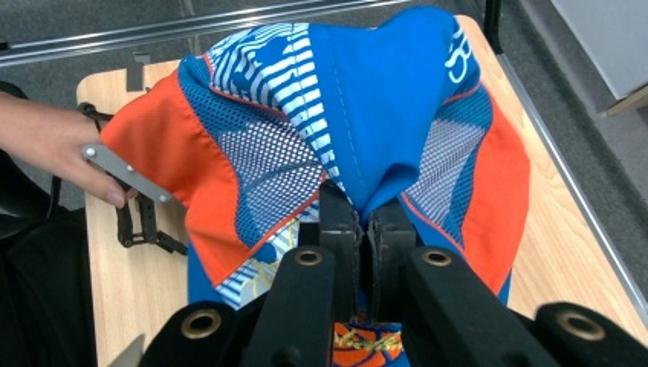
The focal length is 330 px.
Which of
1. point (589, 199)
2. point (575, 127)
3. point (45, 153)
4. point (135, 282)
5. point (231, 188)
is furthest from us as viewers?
point (575, 127)

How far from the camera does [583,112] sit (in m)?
1.248

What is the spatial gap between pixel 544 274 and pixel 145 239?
45.7cm

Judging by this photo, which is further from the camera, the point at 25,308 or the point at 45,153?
the point at 25,308

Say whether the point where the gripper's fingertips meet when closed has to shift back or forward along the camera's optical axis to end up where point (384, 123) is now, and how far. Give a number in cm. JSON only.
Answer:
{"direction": "back", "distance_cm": 1.8}

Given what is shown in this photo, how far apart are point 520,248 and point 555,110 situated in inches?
43.13

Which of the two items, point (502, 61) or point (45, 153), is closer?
point (45, 153)

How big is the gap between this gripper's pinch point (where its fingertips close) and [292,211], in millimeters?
21

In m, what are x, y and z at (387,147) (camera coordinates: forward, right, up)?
(0.093, 0.018, 0.010)

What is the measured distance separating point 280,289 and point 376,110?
0.057 meters

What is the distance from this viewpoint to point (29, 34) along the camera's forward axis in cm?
113.1

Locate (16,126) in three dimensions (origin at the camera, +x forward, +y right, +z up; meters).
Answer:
(0.286, -0.266, 0.049)

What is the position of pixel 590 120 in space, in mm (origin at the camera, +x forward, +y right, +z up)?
(1238, 1004, 237)

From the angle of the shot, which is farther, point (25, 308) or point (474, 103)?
point (25, 308)

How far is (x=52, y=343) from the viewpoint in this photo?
14.71 inches

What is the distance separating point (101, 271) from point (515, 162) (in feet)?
1.313

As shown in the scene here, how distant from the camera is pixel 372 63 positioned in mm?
97

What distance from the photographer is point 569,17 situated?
4.167 ft

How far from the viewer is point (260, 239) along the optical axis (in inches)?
4.84

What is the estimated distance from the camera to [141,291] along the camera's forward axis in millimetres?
353

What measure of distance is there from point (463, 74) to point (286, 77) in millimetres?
64

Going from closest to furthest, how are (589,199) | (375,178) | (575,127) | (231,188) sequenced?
1. (375,178)
2. (231,188)
3. (589,199)
4. (575,127)

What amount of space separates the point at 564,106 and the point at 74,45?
5.823 ft

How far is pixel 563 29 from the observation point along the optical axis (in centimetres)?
129.6

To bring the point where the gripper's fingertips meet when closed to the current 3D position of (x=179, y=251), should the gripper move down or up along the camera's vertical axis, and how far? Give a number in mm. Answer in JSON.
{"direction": "down", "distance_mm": 66}

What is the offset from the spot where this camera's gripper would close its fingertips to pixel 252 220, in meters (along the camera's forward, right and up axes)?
(0.015, -0.036, -0.008)

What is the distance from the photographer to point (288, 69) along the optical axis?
0.096 metres
